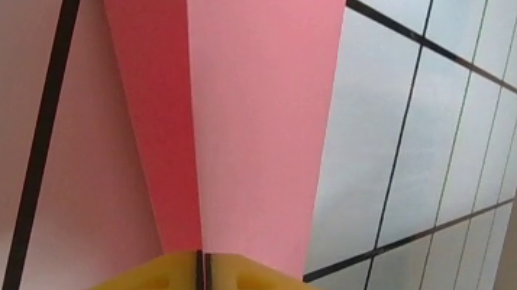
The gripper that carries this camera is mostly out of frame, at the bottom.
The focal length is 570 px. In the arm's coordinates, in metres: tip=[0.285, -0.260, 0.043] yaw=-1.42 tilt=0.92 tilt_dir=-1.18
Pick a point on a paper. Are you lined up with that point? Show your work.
Paper: at (225, 10)
Going straight down, the gripper lands at: (69, 216)
Gap right in the picture ≈ 0.039 m
Gap up in the picture ≈ 0.038 m
Picture right, in the arm's axes = (cos(yaw), sin(yaw)) = (cos(-1.42), sin(-1.42)) = (0.150, -0.989)
Picture up, in the arm's axes = (-sin(yaw), cos(yaw)) = (0.989, 0.150)
Move = gap right × picture right + gap up × picture up = 0.039 × (0.150, -0.989) + 0.038 × (0.989, 0.150) = (0.043, -0.033) m
New position = tip + move = (0.285, -0.260) + (0.043, -0.033) = (0.328, -0.293) m
Length of the move = √(0.043² + (-0.033)²) = 0.054 m
Lined up (within 0.02 m)? 0.054 ≥ 0.02, so no
